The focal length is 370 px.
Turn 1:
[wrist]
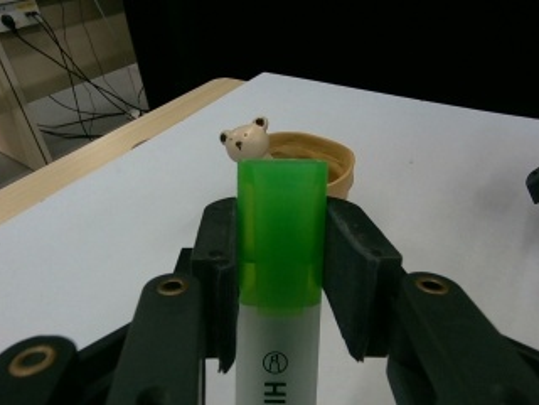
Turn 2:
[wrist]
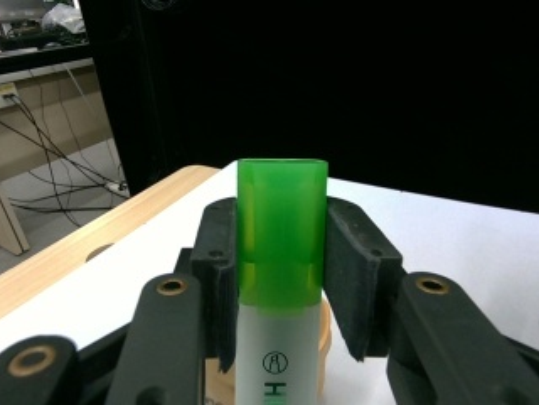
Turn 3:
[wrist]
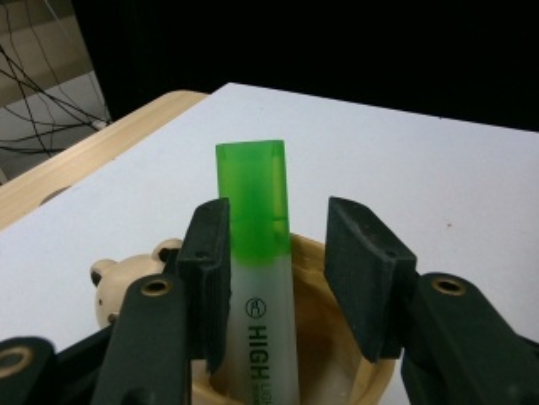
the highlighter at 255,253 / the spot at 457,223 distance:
20.5 cm
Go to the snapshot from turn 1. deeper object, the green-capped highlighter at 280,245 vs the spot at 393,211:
The spot at 393,211
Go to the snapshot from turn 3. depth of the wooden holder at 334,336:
14.8 cm
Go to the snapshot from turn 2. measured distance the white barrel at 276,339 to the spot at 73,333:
26.6 cm
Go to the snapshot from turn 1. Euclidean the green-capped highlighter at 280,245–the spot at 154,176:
31.6 cm
